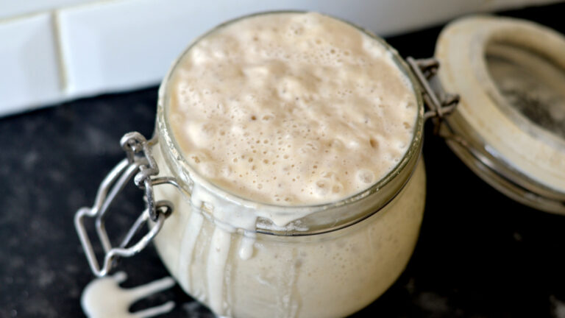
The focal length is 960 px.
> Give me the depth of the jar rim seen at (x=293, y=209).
32.2 cm.
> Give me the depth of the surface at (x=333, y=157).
33.9 cm.
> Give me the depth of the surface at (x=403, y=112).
35.4 cm.
